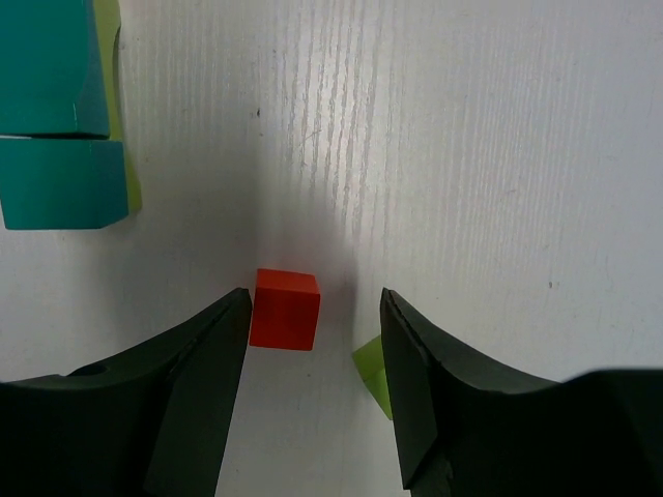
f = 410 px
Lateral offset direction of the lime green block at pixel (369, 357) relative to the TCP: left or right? right
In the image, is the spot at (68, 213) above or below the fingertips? above
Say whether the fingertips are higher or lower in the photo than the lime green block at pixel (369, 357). higher
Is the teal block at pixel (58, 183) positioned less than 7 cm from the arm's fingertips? no
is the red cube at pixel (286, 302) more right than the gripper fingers no
